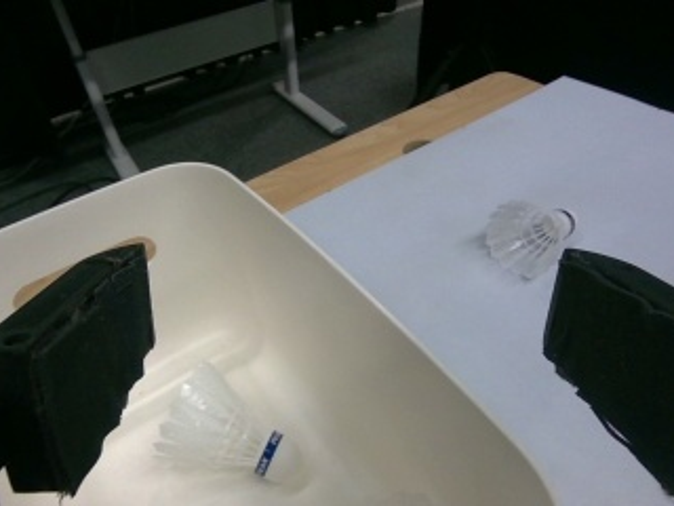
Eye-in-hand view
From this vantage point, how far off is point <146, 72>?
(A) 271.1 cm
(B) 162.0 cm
B
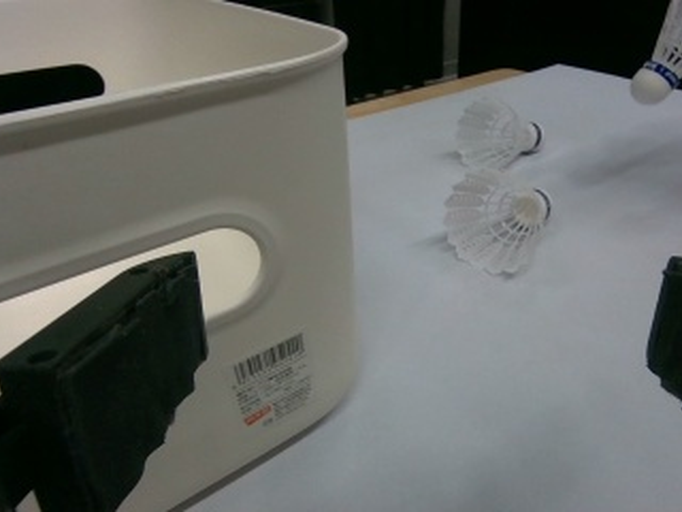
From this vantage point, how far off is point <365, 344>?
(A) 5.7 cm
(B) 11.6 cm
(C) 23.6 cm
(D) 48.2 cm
C
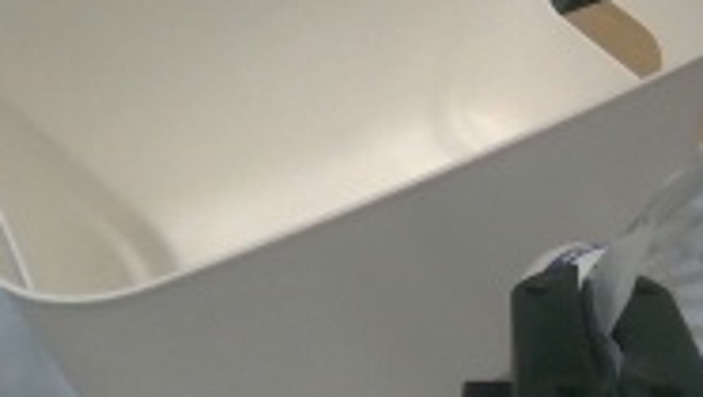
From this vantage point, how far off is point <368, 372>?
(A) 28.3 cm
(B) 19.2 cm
A
